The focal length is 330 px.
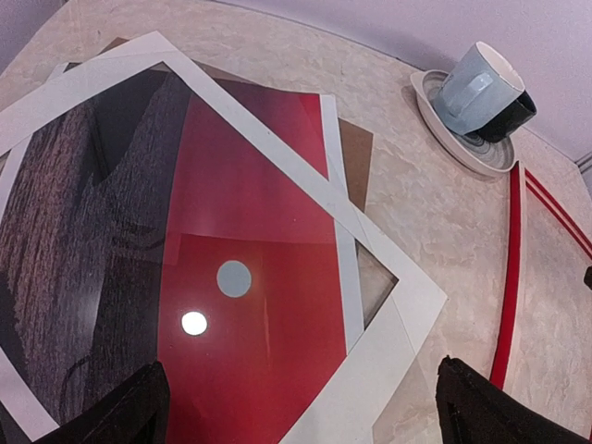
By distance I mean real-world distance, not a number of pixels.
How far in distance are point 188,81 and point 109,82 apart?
77 millimetres

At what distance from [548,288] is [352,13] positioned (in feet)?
1.600

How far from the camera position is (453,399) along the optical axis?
0.080m

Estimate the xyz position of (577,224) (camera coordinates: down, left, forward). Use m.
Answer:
(0.003, -0.506, 0.437)

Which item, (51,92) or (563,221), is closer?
(51,92)

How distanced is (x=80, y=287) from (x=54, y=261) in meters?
0.028

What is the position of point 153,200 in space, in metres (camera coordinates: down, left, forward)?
(-0.016, 0.106, 0.224)

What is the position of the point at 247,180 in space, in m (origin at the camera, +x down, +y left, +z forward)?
(-0.033, 0.039, 0.258)

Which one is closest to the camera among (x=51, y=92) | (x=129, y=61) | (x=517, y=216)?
(x=51, y=92)

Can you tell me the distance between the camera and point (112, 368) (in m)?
0.167

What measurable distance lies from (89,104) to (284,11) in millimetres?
320

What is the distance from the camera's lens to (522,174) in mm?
408

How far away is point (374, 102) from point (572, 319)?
433 mm

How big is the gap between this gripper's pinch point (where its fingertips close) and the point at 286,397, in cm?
12.2

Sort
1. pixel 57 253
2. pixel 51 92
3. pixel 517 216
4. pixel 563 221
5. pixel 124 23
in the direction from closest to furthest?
1. pixel 57 253
2. pixel 51 92
3. pixel 124 23
4. pixel 517 216
5. pixel 563 221

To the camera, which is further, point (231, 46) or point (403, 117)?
point (403, 117)

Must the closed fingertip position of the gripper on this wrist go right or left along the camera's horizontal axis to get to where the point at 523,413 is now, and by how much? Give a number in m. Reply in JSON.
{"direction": "right", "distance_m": 0.052}

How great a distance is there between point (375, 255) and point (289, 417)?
0.147 meters

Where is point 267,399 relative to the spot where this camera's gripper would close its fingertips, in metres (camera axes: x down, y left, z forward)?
(0.065, 0.020, 0.098)

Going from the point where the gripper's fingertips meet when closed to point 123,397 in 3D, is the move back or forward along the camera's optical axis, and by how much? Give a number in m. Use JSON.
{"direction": "back", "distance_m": 0.025}

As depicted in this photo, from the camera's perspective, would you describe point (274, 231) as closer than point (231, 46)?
Yes

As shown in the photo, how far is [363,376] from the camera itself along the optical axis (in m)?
0.221

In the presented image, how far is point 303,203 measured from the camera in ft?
0.873

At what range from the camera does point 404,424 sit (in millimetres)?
216

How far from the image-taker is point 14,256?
16.7cm

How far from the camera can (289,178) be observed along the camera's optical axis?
0.895 feet

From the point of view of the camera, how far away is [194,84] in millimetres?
283
